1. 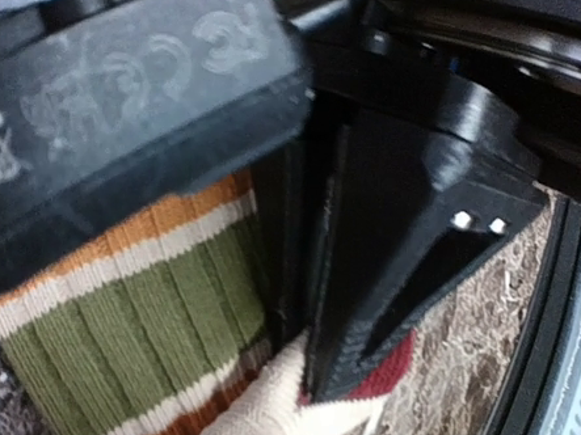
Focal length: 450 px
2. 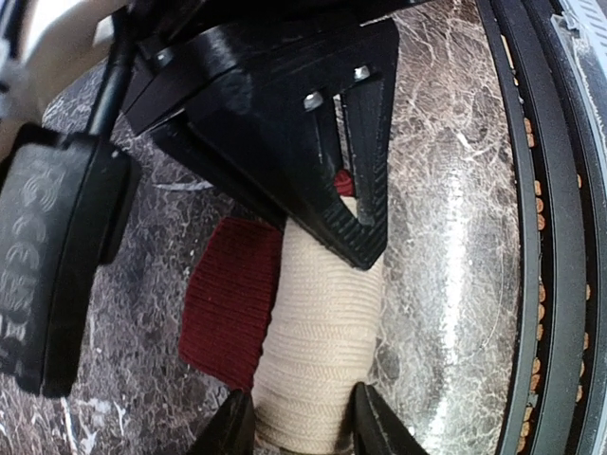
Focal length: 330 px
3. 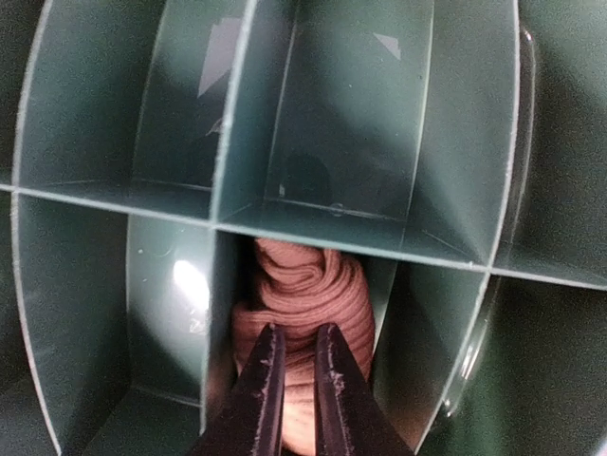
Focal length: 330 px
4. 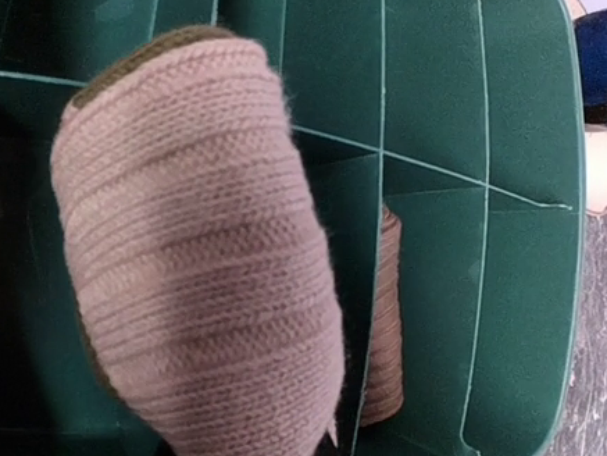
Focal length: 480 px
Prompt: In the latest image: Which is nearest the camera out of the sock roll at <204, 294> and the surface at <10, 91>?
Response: the sock roll at <204, 294>

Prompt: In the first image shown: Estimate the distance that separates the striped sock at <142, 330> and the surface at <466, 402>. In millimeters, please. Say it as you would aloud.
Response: one hundred forty-six millimetres

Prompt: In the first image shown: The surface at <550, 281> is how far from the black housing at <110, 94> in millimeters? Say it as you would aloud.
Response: two hundred sixty millimetres

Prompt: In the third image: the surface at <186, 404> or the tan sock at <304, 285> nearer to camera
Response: the tan sock at <304, 285>

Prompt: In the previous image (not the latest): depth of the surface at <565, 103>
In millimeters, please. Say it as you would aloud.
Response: ninety-two millimetres

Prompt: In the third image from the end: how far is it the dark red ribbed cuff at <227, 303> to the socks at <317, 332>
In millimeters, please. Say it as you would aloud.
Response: forty-six millimetres

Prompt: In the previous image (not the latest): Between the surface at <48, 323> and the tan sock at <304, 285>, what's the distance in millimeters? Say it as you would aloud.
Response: eighty-four millimetres

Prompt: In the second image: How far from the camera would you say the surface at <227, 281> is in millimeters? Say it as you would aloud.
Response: one hundred twenty-seven millimetres

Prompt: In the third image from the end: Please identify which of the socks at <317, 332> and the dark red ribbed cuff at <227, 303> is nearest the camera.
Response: the socks

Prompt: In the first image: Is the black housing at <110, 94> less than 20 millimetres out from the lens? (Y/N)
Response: N

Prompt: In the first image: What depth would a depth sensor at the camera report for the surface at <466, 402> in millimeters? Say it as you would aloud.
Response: one hundred seventy-six millimetres

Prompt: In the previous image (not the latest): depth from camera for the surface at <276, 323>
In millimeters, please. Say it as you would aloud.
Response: eighty-two millimetres

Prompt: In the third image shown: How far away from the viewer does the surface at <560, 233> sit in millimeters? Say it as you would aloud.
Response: ninety-four millimetres

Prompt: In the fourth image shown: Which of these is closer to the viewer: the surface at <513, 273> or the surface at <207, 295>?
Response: the surface at <207, 295>

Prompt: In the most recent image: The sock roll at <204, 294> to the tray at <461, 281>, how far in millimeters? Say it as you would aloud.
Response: one hundred thirty-nine millimetres

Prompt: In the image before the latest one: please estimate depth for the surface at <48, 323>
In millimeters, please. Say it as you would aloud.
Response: eighty-two millimetres

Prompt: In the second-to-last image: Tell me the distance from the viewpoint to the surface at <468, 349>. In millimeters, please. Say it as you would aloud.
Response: one hundred thirty-seven millimetres

